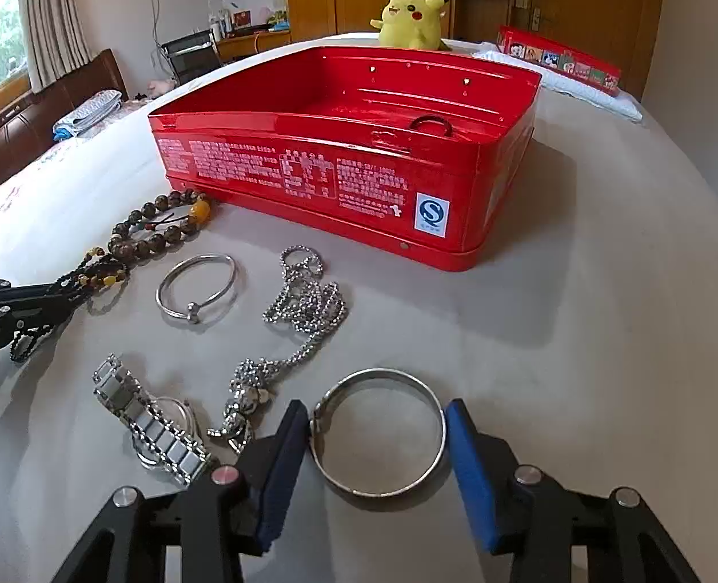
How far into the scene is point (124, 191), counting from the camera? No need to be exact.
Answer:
approximately 26 centimeters
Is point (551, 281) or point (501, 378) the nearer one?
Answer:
point (501, 378)
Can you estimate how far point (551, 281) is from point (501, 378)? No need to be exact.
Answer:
approximately 7 centimeters
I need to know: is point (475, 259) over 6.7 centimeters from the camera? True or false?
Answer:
true
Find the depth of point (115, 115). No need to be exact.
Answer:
approximately 166 centimeters
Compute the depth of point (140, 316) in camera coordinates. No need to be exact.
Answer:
approximately 16 centimeters
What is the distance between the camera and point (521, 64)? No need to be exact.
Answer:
approximately 49 centimeters
